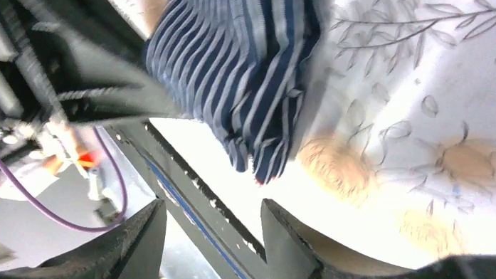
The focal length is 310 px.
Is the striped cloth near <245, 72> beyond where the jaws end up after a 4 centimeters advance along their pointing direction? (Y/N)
N.
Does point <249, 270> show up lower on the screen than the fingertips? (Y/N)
Y.
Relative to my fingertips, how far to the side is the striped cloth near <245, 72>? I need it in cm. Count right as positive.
1.2
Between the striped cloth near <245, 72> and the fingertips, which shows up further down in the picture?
The fingertips.
